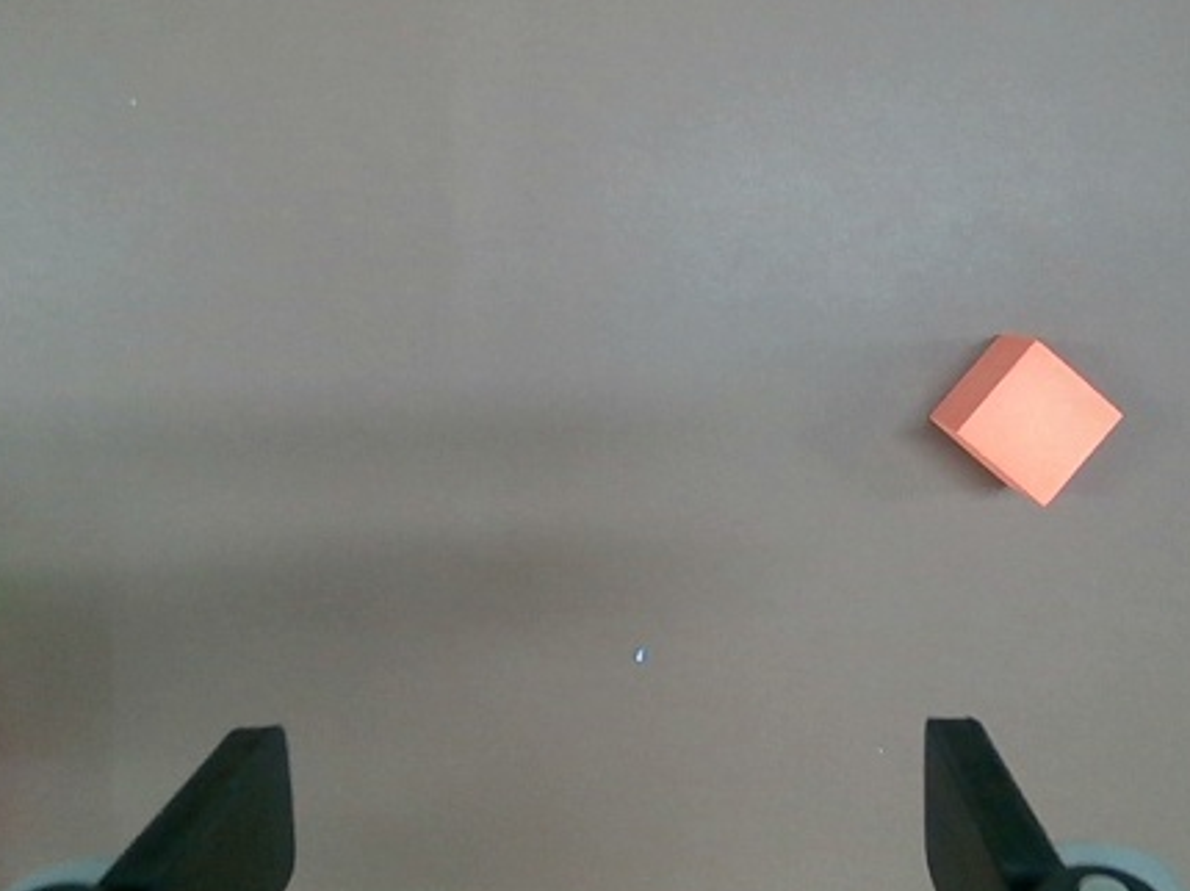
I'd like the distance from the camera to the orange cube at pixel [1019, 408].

531 mm, roughly.

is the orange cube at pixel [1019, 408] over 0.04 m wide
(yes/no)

yes

